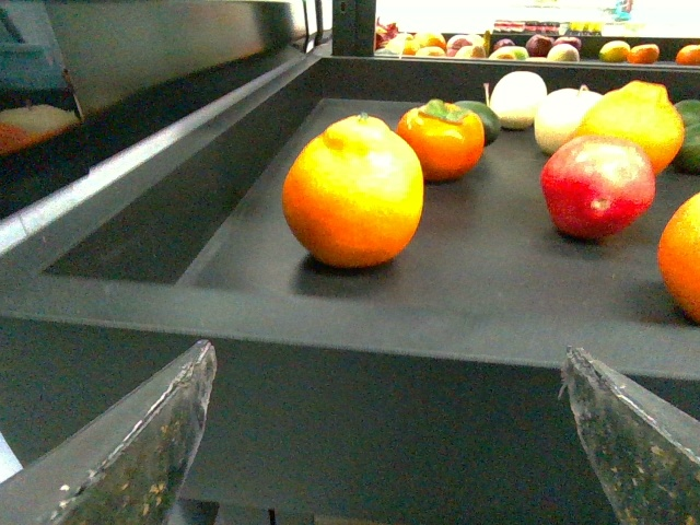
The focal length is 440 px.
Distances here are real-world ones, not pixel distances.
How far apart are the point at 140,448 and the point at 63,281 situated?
118 millimetres

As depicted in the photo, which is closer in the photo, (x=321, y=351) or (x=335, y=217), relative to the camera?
(x=321, y=351)

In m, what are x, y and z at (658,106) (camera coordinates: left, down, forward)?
(-0.279, -0.145, 0.390)

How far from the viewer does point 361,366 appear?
0.14 metres

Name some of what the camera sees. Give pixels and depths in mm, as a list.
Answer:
- large orange (352, 194): 246 mm
- shelf (481, 275): 293 mm

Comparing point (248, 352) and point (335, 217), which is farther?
point (335, 217)

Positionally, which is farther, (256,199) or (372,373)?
(256,199)

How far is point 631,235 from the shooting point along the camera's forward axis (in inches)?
13.56

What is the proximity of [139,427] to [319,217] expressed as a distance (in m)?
0.19

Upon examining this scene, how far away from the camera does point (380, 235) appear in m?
0.26

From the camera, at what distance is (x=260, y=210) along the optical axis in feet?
1.22

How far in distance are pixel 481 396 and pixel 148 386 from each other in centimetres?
10.4

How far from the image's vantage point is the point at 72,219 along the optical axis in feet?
0.67

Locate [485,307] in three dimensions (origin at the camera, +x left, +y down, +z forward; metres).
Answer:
(-0.083, 0.025, 0.265)

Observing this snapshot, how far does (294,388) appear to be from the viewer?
0.491 ft

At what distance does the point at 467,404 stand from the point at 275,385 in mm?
65

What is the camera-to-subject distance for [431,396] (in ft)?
0.48

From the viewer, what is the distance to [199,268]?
0.965 feet
